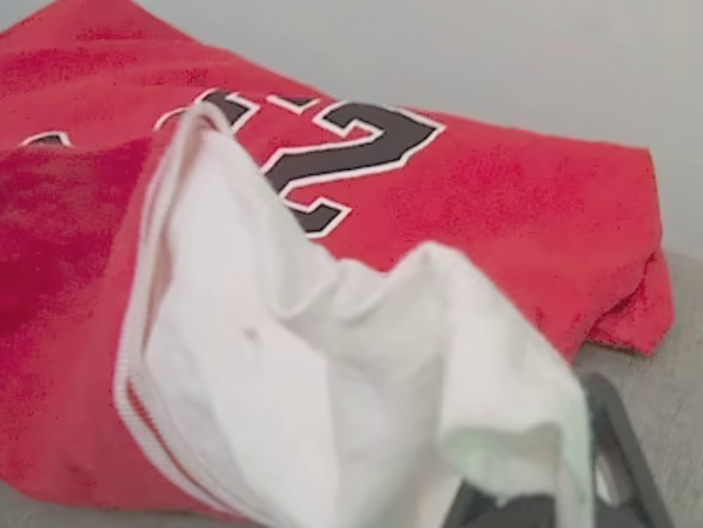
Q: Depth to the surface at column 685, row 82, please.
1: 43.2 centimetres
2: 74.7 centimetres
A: 1
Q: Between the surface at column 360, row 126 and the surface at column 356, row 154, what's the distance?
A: 1.7 centimetres
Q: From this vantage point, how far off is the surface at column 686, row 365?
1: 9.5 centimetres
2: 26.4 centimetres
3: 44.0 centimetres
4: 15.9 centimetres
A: 2
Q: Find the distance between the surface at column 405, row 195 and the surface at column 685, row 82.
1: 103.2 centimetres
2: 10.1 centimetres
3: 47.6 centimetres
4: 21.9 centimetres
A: 4
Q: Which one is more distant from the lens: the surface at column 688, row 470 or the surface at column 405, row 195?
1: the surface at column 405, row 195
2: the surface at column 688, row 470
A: 1
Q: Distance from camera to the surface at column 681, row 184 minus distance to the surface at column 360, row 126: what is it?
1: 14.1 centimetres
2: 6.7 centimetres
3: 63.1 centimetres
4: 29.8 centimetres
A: 1
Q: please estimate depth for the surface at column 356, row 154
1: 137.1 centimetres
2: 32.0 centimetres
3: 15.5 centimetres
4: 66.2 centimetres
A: 2
